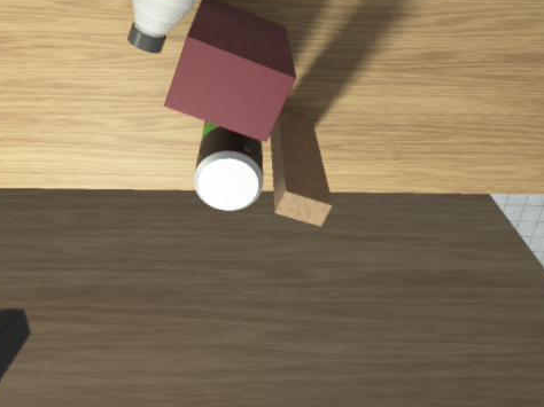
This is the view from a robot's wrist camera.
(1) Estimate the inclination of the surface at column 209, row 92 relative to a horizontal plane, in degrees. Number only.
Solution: 0
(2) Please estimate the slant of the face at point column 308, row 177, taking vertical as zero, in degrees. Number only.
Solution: 0
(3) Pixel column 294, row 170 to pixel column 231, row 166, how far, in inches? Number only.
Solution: 2.2
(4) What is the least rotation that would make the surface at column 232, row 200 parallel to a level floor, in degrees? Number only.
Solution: 0
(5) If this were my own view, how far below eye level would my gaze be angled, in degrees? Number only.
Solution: 56
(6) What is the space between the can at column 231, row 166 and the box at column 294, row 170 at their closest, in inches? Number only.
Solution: 0.5
